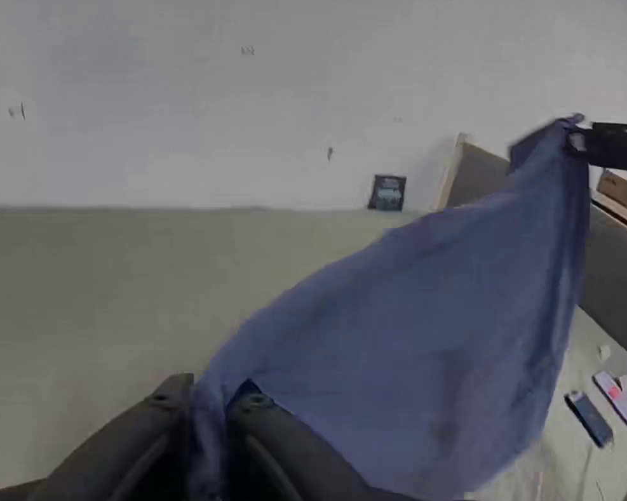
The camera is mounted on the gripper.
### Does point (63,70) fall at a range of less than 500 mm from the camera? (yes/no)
No

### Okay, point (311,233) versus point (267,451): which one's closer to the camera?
Point (267,451)

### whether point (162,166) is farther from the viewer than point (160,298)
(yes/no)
Yes

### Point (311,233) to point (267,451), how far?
Around 997 mm

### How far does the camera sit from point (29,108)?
Around 692 mm

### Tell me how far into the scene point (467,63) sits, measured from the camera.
Around 1332 mm

